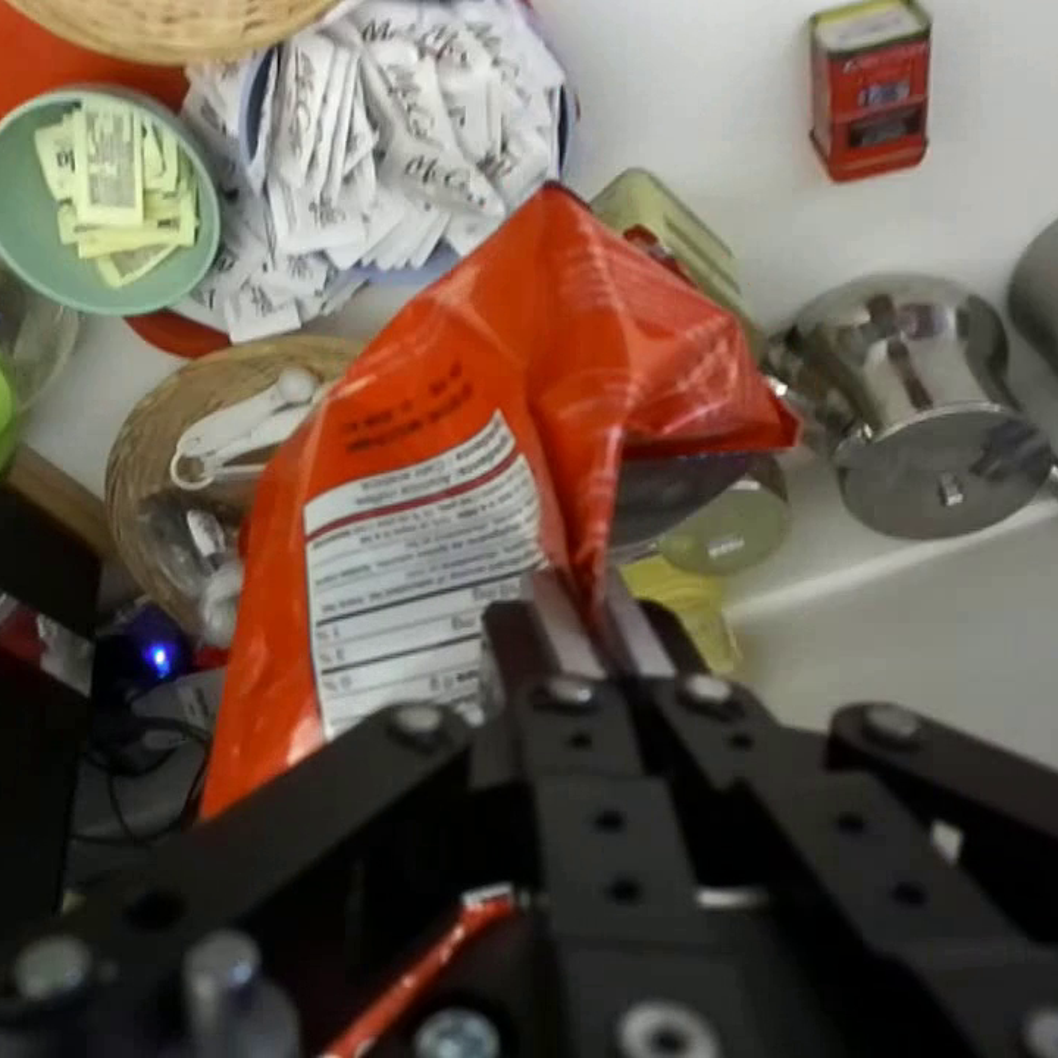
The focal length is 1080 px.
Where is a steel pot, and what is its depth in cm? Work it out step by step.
Location: (913, 397)
Endpoints: (849, 282), (988, 528)
Apparent span = √((988 − 849)² + (528 − 282)²) = 283 px
True span ≈ 14.7 cm
Depth = focal length × true span ÷ apparent span = 1080 × 14.7 ÷ 283 = 56.1 cm
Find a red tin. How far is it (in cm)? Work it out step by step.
Location: (869, 103)
Endpoints: (812, 92), (929, 89)
Apparent span = √((929 − 812)² + (92 − 89)²) = 117 px
True span ≈ 5.1 cm
Depth = focal length × true span ÷ apparent span = 1080 × 5.1 ÷ 117 = 47.1 cm
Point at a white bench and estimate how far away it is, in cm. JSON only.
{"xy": [691, 74], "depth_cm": 53.8}
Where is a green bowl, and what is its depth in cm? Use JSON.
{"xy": [28, 243], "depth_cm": 54.3}
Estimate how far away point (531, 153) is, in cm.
47.9
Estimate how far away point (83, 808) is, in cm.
85.9
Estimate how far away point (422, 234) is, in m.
0.515
